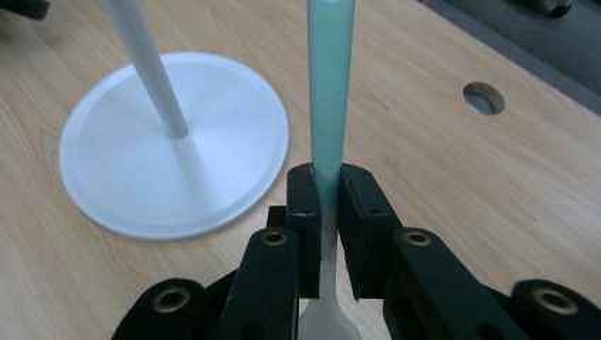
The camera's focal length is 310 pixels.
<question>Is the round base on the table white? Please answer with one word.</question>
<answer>Yes</answer>
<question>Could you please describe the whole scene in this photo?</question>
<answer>A black gripper is holding a long, slim object that is teal-green at the top and whitish lower down. Behind it, a white round base with an upright pole stands on a light wood-grain tabletop, which also has a round hole in it.</answer>
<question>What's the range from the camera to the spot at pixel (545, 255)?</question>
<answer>That's 27.5 centimeters.</answer>
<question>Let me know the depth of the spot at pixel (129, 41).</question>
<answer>It's roughly 18.6 centimeters from the lens.</answer>
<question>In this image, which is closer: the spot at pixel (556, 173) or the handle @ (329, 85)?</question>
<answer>The handle @ (329, 85), I think.</answer>
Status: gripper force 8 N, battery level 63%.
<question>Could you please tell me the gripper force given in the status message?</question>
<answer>The gripper force is 8 N.</answer>
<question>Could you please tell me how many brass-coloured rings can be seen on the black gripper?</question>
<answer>There are four brass-coloured rings on the gripper.</answer>
